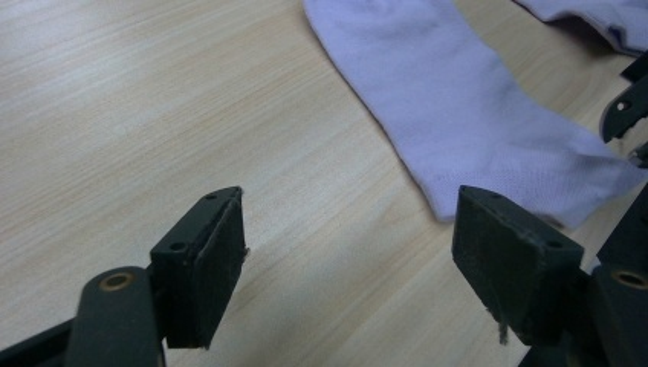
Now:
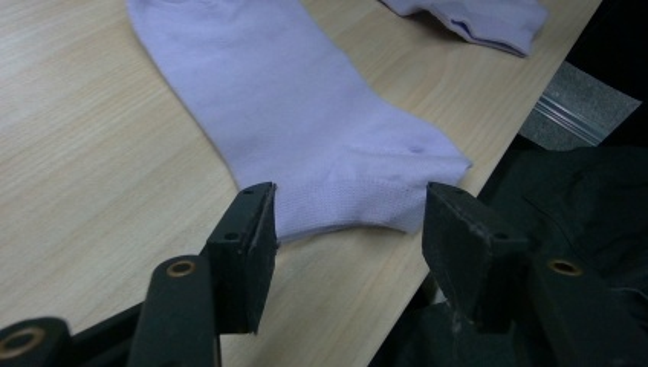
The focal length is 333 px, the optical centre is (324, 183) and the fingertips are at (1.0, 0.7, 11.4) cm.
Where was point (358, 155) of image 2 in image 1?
[516, 148]
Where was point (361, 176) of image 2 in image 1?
[525, 168]
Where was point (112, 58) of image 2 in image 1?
[284, 40]
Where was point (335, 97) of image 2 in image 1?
[488, 92]
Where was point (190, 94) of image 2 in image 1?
[356, 77]
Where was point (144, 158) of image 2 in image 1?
[318, 130]
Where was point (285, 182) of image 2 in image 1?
[452, 166]
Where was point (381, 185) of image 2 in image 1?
[545, 178]
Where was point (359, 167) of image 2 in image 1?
[521, 159]
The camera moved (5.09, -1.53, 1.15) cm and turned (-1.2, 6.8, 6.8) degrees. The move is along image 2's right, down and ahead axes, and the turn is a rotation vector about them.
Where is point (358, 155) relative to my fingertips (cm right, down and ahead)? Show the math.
In image 1: (516, 148)
Lens distortion: small
With the camera's turn undone = (516, 148) rotated by (1.2, -6.8, -6.8) degrees = (462, 124)
Parallax in x = 462 - 358 = 104 px
Pixels from centre = 462 - 324 = 138 px
Depth = (focal length * move right - pixels from centre * move ahead) / parallax = (333 * 5.09 - 138 * 1.15) / 104 = (1694.97 - 158.7) / 104 = 1536.27 / 104 = 14.8 cm
Right of the camera = (x - centre x) * depth / focal length = (358 - 324) * 14.8 / 333 = 1.5 cm
Down from the camera = (y - centre y) * depth / focal length = (155 - 183) * 14.8 / 333 = -1.2 cm
Offset = (right, down, depth) - fingertips = (1.5, -1.2, 14.8) - (1.0, 0.7, 11.4) = (0.5, -1.9, 3.4) cm
Would the fingertips close on that exact spot? no
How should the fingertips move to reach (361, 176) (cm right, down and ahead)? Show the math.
In image 1: (525, 168)
Lens distortion: small
With the camera's turn undone = (525, 168) rotated by (1.2, -6.8, -6.8) degrees = (472, 142)
Parallax in x = 472 - 361 = 111 px
Pixels from centre = 472 - 324 = 148 px
Depth = (focal length * move right - pixels from centre * move ahead) / parallax = (333 * 5.09 - 148 * 1.15) / 111 = (1694.97 - 170.2) / 111 = 1524.77 / 111 = 13.7 cm
Right of the camera = (x - centre x) * depth / focal length = (361 - 324) * 13.7 / 333 = 1.5 cm
Down from the camera = (y - centre y) * depth / focal length = (176 - 183) * 13.7 / 333 = -0.3 cm
Offset = (right, down, depth) - fingertips = (1.5, -0.3, 13.7) - (1.0, 0.7, 11.4) = (0.5, -1.0, 2.3) cm
Would the fingertips close on that exact spot? no
